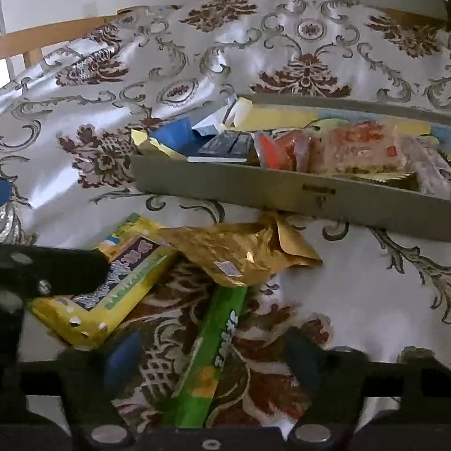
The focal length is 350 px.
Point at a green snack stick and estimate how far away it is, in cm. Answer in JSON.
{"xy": [190, 400], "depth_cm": 14.2}
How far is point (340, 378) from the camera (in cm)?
7.5
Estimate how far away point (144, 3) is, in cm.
96.2
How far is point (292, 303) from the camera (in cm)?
19.8
